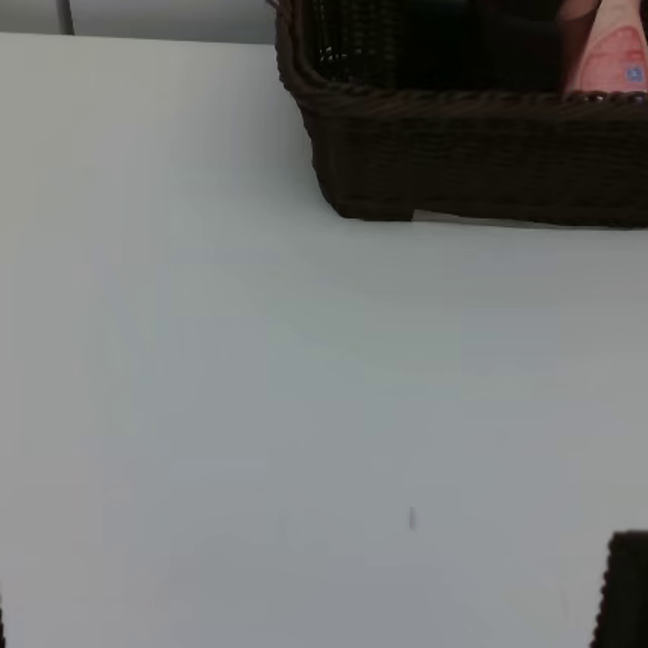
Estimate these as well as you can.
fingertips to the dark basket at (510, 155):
40.3 cm
